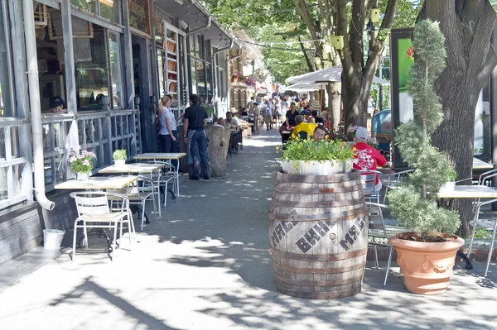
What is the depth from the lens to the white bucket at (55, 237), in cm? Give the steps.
Edges: (43, 233), (64, 233)
Actual size parallel to the image plane ≈ 25.1 cm
Apparent size = 64 - 43 = 21 px
Focal length ≈ 670 px
Distance = focal length · actual size / apparent size = 670 · 25.1 / 21 = 800.8 cm
